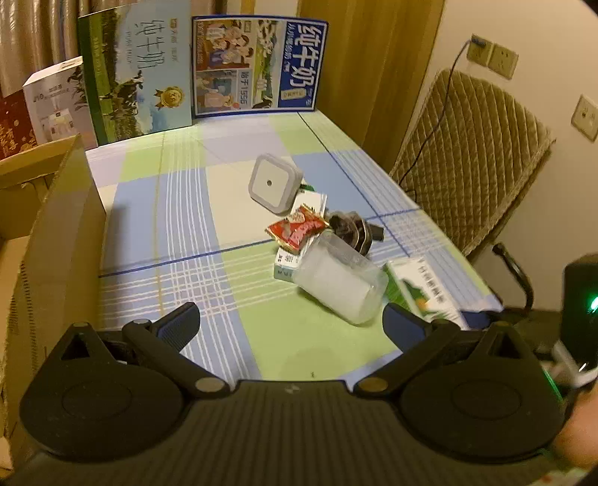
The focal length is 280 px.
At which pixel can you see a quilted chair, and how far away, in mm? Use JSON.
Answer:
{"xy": [475, 157], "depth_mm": 652}

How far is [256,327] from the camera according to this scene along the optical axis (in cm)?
25.9

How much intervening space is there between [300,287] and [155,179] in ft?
0.93

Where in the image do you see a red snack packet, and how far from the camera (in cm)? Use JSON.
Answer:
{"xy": [299, 230], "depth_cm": 29.4}

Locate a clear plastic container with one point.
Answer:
(338, 286)

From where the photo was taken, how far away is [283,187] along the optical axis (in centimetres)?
34.7

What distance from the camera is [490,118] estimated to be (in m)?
0.58

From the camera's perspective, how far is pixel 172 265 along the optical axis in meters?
0.29

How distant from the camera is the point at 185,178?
1.316 feet

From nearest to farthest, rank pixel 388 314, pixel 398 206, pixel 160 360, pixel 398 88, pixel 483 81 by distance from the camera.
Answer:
1. pixel 160 360
2. pixel 388 314
3. pixel 398 206
4. pixel 483 81
5. pixel 398 88

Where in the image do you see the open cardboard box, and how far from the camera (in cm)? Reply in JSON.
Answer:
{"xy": [64, 224], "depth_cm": 18.8}

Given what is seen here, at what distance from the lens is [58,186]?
18.0 centimetres

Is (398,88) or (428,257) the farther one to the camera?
(398,88)

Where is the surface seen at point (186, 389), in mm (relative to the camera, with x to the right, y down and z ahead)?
(-26, 38, 58)

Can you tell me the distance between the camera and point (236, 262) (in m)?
0.31

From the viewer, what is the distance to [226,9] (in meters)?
1.00

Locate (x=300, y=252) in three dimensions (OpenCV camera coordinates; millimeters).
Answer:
(9, 16, 290)

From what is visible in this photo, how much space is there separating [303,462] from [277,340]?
222mm

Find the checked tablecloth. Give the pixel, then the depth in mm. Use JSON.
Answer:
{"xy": [179, 224], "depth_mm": 337}

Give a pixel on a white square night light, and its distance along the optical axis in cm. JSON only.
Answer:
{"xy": [273, 183], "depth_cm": 35.3}

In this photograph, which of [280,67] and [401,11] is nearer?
[280,67]

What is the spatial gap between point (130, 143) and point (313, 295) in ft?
1.50

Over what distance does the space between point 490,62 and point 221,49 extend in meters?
0.75
